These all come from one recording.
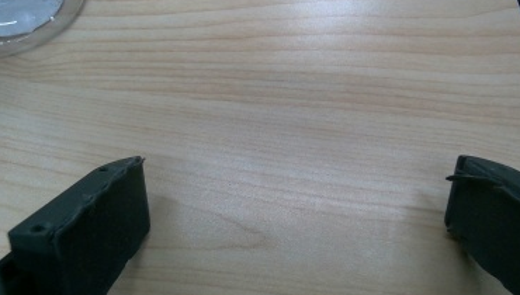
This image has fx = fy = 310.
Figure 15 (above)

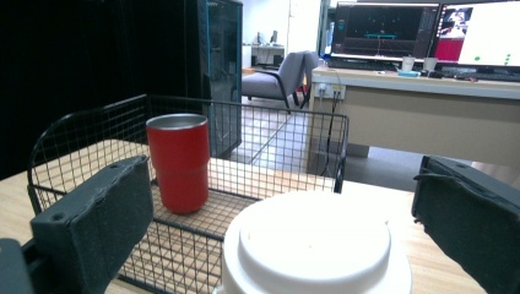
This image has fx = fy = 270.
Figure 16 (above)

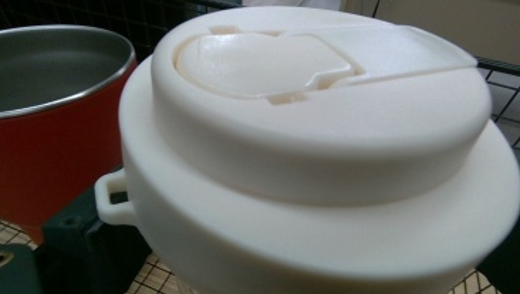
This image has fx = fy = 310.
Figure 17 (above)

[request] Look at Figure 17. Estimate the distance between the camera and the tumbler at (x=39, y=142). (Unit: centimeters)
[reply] Around 11.6 cm.
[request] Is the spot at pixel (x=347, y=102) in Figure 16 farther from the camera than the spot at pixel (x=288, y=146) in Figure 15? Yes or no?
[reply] Yes.
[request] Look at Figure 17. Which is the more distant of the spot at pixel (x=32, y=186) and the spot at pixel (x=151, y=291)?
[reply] The spot at pixel (x=151, y=291).
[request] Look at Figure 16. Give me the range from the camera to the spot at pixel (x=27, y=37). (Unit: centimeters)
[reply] Around 104.3 cm.
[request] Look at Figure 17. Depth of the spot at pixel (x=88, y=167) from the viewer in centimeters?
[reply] Around 13.2 cm.
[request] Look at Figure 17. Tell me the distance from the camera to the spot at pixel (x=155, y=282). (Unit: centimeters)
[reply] Around 20.5 cm.
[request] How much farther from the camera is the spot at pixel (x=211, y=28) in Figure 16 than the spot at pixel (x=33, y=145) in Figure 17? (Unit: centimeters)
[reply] 145.8 cm.
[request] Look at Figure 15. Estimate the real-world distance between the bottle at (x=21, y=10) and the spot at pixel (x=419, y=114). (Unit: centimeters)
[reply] Around 18.3 cm.
